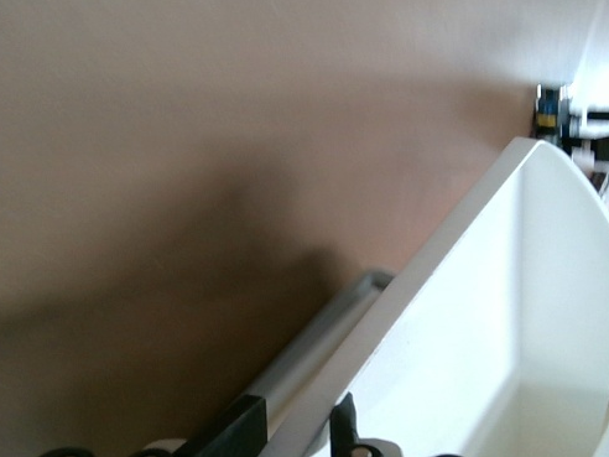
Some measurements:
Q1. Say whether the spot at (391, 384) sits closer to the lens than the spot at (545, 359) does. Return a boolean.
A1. true

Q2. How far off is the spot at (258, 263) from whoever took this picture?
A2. ~32.2 centimeters

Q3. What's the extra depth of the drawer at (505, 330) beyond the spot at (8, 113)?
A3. ~11.6 centimeters

